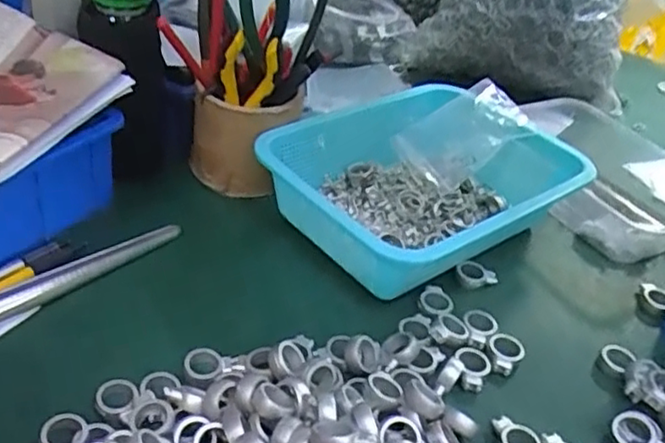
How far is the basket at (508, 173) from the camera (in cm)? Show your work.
Opposite edges: (324, 254), (557, 138)
Real size ≈ 23.6 cm
Size in pixels = √((557 − 324)² + (254 − 138)²) = 260 px
Focal length ≈ 640 px
Distance from the camera = focal length × real size / size in pixels = 640 × 23.6 / 260 = 58.1 cm
